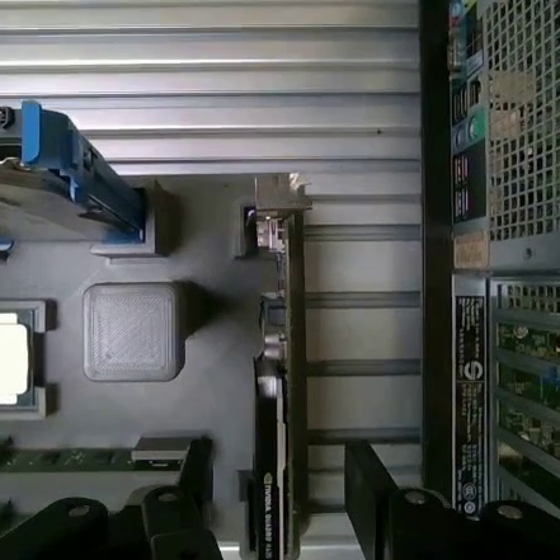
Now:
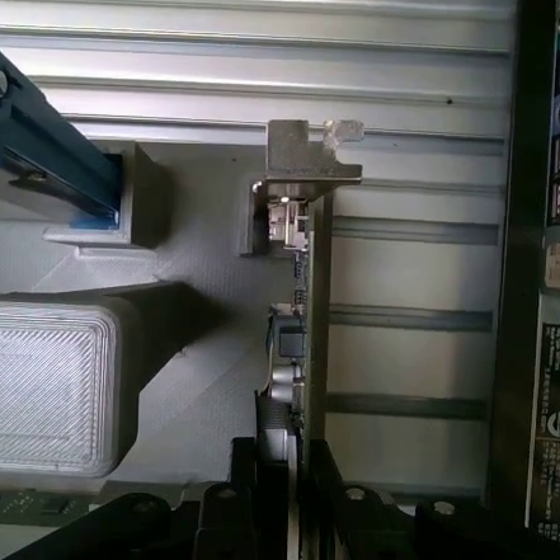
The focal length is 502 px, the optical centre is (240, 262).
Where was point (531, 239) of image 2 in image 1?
[443, 233]
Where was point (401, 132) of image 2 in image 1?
[346, 159]
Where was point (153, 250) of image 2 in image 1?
[167, 258]
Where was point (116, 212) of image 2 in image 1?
[140, 230]
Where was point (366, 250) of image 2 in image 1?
[327, 250]
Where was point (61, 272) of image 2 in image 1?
[94, 278]
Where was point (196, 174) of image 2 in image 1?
[193, 198]
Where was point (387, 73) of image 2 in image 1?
[333, 114]
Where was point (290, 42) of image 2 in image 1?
[259, 95]
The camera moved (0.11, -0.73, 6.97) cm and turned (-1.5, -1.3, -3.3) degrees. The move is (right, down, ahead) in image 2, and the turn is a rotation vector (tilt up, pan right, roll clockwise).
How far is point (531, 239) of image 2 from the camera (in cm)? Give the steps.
Match in image 1: (443, 233)
Lens distortion: small
With the camera's turn undone = (443, 233) rotated by (1.5, 1.3, 3.3) degrees = (458, 232)
Parallax in x = 458 − 531 = -73 px
Pixels from centre = 458 − 240 = 218 px
Depth = (focal length × move right − pixels from centre × move ahead) ÷ parallax = (502 × 0.11 − 218 × 6.97) ÷ (-73) = (55.22 − 1519.46) ÷ (-73) = -1464.24 ÷ (-73) = 20.1 cm
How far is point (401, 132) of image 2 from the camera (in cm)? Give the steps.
Match in image 1: (346, 159)
Lens distortion: small
With the camera's turn undone = (346, 159) rotated by (1.5, 1.3, 3.3) degrees = (365, 151)
Parallax in x = 365 − 401 = -36 px
Pixels from centre = 365 − 240 = 125 px
Depth = (focal length × move right − pixels from centre × move ahead) ÷ parallax = (502 × 0.11 − 125 × 6.97) ÷ (-36) = (55.22 − 871.25) ÷ (-36) = -816.03 ÷ (-36) = 22.7 cm
